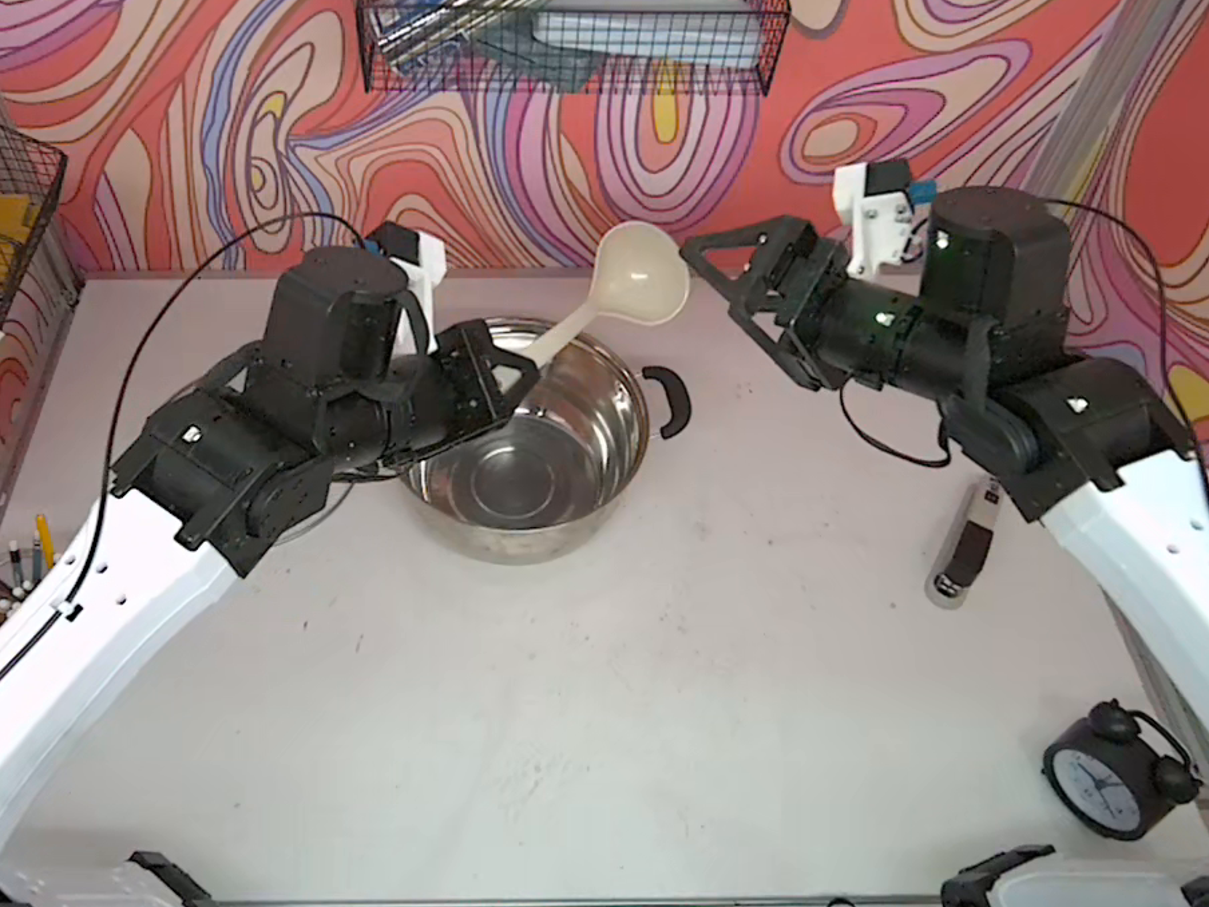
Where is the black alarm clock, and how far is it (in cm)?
(1077, 761), 81.3 cm
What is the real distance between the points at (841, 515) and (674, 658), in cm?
24.8
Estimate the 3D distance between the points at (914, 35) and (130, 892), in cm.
104.0
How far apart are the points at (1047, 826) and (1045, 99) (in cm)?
74.8
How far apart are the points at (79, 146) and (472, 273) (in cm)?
48.7
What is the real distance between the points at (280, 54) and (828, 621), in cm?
79.5
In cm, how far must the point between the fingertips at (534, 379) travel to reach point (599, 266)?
18.0
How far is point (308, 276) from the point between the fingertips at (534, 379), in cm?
23.2
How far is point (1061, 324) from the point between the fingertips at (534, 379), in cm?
31.8
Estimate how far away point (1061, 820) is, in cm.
82.1
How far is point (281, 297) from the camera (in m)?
0.49
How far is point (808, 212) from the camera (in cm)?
120.8
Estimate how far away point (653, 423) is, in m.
0.94
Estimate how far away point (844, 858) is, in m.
0.81
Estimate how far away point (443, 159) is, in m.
1.14
